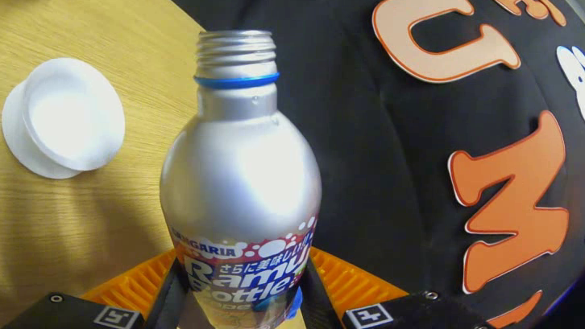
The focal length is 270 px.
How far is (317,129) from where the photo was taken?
544 mm

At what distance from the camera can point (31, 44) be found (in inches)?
5.11

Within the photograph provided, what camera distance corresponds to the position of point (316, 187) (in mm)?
95

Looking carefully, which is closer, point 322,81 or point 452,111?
point 452,111

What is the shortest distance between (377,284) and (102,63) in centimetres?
36.9

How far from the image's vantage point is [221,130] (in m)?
0.078

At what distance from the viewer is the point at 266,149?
8.1 cm

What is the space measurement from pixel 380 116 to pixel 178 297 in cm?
49.3

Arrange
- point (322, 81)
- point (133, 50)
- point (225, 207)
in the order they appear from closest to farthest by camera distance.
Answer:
1. point (225, 207)
2. point (133, 50)
3. point (322, 81)

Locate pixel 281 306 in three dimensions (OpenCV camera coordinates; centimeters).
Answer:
(-0.1, 9.0, 12.4)

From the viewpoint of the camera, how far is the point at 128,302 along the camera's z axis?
0.074 m

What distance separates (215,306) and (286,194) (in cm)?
8.6

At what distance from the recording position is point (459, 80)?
43.2cm

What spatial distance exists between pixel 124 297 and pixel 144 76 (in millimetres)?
350

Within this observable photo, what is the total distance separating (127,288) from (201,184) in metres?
0.071

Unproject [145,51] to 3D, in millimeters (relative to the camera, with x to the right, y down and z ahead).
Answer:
(-228, -202, 323)

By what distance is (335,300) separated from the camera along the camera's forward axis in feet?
0.304

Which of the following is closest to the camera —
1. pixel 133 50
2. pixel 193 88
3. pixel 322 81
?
pixel 133 50

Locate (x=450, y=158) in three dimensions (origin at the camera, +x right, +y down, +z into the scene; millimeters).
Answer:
(314, -4, 440)

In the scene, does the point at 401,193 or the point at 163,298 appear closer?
the point at 163,298

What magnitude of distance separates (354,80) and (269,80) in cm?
48.8

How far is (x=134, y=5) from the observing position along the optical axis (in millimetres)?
306

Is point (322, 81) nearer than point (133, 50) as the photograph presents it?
No
